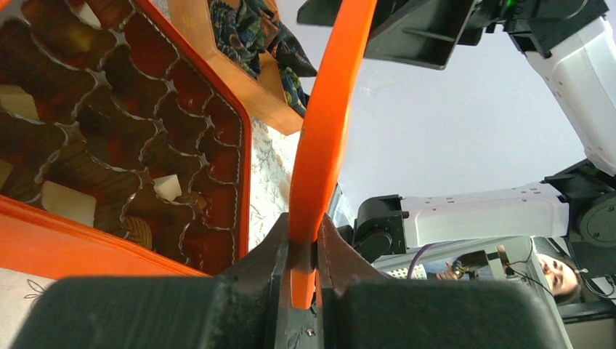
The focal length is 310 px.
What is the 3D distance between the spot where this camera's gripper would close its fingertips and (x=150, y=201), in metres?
0.113

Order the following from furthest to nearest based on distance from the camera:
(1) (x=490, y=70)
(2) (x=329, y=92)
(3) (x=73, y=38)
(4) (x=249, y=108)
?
(1) (x=490, y=70) → (4) (x=249, y=108) → (3) (x=73, y=38) → (2) (x=329, y=92)

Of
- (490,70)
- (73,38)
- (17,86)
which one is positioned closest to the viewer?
(17,86)

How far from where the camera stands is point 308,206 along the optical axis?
0.320 ft

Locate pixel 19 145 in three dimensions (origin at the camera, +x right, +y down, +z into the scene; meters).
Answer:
(-0.137, -0.015, 0.146)

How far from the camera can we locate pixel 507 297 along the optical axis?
0.106 ft

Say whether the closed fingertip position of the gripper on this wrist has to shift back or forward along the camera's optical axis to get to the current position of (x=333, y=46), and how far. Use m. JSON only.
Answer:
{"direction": "back", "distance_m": 0.053}

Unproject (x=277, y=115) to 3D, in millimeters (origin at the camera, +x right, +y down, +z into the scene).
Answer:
(-50, -97, 485)

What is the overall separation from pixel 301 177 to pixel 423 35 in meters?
0.209

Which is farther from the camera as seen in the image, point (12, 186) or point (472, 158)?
point (472, 158)

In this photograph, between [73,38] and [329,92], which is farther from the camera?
[73,38]

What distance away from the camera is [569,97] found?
0.334 meters

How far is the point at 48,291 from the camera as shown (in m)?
0.033

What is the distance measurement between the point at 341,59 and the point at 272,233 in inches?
2.50

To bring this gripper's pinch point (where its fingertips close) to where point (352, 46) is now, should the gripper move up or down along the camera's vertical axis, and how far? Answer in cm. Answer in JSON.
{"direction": "up", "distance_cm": 6.0}

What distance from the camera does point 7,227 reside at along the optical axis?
0.119 metres

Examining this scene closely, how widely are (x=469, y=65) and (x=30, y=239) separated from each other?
2.410 ft

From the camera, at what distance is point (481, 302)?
0.032 m

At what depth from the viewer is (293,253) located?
4.49 inches

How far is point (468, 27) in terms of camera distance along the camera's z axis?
32.5 centimetres

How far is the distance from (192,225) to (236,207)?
4.6 cm

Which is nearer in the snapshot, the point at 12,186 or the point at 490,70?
the point at 12,186

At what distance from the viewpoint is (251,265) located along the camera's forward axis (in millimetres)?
85

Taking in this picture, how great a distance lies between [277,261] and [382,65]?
0.668 metres

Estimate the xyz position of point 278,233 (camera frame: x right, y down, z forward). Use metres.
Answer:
(-0.011, 0.020, 0.113)

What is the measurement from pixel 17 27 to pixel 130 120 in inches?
2.61

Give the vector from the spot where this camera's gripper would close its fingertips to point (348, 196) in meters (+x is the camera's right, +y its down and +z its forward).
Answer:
(0.102, 0.030, 0.657)
